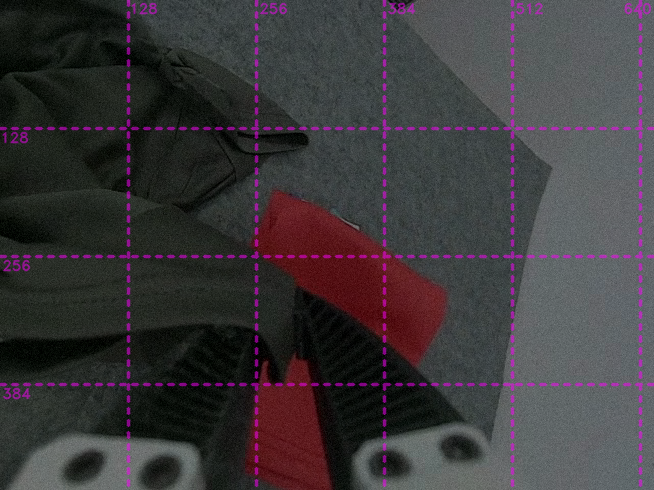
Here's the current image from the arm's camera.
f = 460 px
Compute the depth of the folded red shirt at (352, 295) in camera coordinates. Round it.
The depth is 32 centimetres.
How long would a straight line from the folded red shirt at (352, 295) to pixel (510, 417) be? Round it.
Roughly 32 centimetres in a straight line.
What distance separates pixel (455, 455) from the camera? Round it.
8 centimetres.
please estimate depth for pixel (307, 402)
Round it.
I'd estimate 30 centimetres.
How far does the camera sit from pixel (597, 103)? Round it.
I'd estimate 62 centimetres.
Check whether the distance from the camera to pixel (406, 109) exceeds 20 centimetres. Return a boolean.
true
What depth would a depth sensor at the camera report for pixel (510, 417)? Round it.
52 centimetres.
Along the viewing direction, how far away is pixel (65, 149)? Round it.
I'd say 28 centimetres.
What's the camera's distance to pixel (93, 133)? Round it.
30 centimetres.
